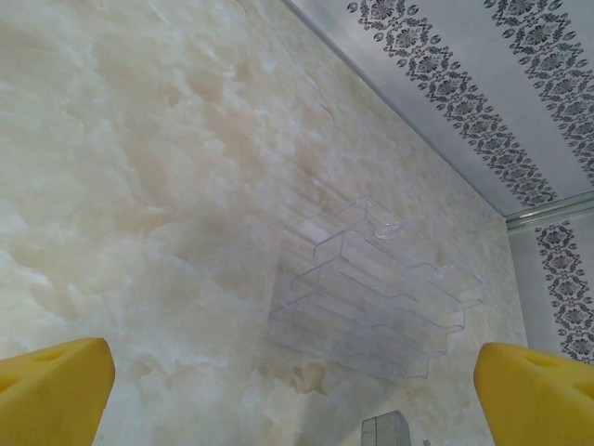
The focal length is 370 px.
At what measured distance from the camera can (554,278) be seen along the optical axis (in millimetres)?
786

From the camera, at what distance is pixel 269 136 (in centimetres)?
36.9

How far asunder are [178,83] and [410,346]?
37.7 cm

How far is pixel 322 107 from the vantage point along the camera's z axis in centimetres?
45.1

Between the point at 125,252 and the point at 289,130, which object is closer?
the point at 125,252

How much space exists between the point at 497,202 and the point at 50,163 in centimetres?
88.2

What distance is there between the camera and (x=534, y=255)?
83.6 cm

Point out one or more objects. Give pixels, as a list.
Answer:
- clear tray [372, 287]

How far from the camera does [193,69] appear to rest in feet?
1.070

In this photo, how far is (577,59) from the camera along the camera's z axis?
1.736ft

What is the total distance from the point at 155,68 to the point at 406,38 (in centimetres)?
38.8

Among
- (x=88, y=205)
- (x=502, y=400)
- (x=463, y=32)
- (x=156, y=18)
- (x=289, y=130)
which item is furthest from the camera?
(x=463, y=32)

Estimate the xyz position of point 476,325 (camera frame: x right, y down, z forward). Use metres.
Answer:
(0.294, 0.157, 0.573)

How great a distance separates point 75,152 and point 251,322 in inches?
6.91

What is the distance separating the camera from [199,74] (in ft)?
1.077

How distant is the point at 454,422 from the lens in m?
0.451

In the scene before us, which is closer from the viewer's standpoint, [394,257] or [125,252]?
[125,252]

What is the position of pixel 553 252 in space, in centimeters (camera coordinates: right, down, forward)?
(58.7, 5.8, 80.7)
